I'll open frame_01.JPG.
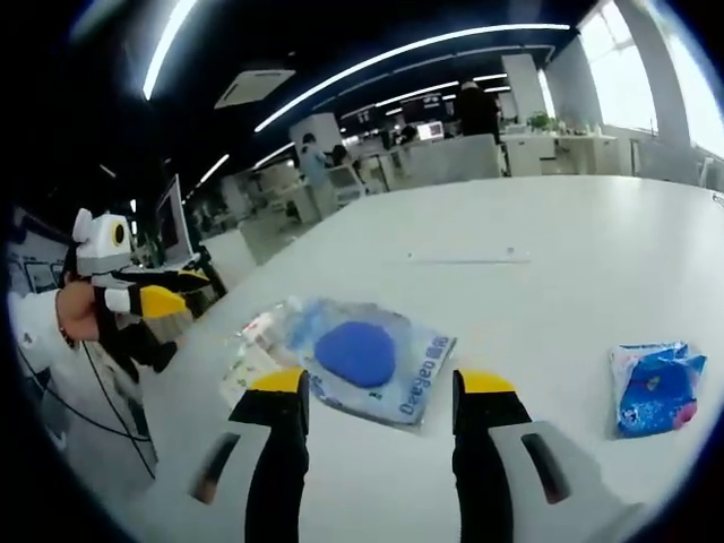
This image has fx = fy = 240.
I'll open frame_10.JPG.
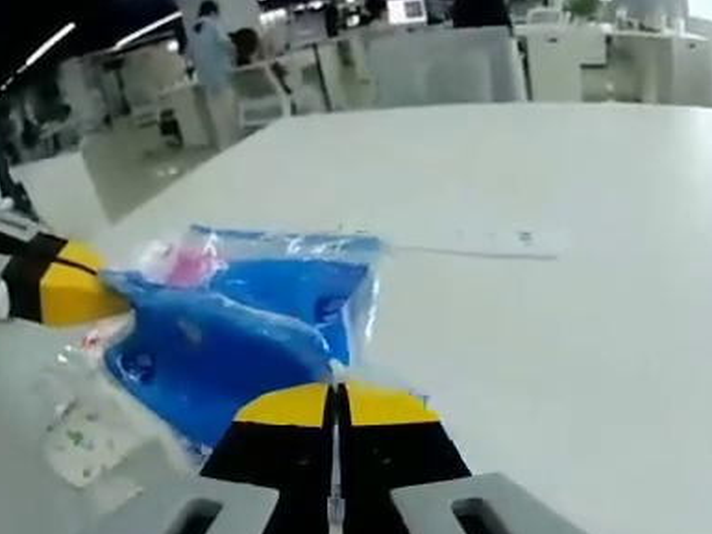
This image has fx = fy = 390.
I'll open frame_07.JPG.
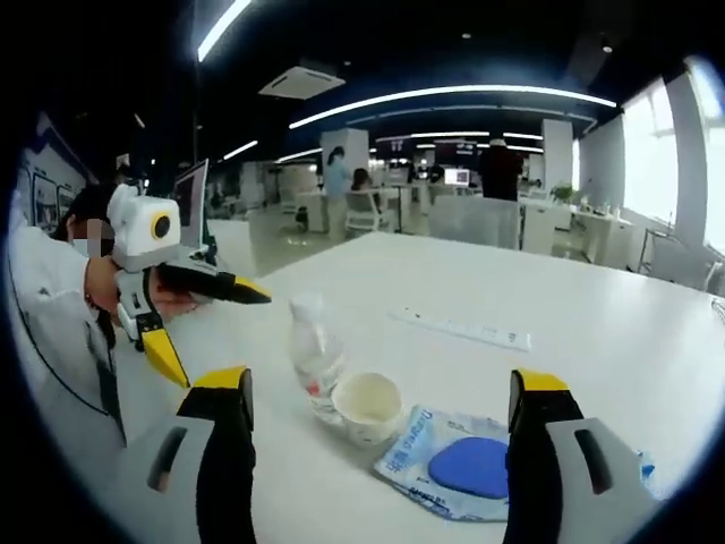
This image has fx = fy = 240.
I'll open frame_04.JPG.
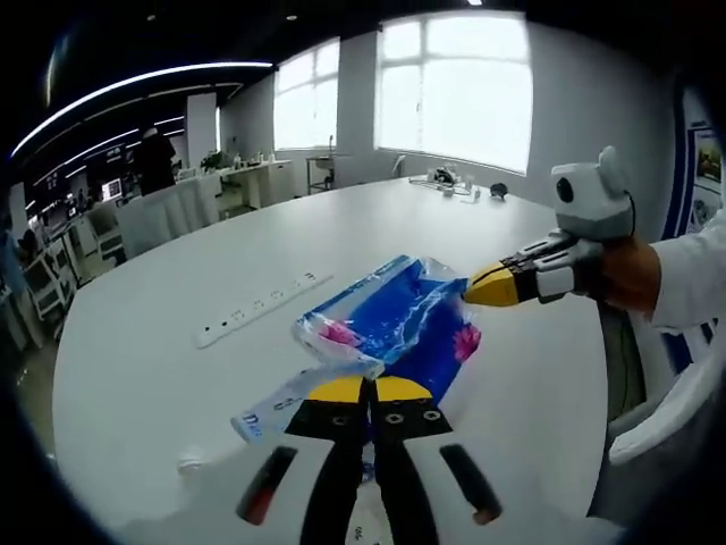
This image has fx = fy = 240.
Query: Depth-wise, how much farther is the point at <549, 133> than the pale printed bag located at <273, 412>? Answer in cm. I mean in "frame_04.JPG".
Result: Approx. 118.5 cm
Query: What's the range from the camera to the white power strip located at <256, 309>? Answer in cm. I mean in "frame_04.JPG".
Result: Approx. 38.1 cm
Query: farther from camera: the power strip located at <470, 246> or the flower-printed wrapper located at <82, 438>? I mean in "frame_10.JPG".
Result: The power strip
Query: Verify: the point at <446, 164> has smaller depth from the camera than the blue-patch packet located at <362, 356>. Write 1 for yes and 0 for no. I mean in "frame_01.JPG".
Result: 0
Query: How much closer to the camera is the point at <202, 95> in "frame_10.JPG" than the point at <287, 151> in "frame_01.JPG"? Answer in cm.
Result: 114.6 cm
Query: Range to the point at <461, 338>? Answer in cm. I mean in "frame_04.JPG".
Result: Approx. 16.4 cm
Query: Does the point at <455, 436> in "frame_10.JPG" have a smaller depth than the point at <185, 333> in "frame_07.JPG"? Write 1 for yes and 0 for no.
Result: 1
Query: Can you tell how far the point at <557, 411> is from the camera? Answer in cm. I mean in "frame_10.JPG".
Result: Approx. 23.7 cm
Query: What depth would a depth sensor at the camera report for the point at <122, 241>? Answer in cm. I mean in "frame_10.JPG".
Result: Approx. 60.0 cm
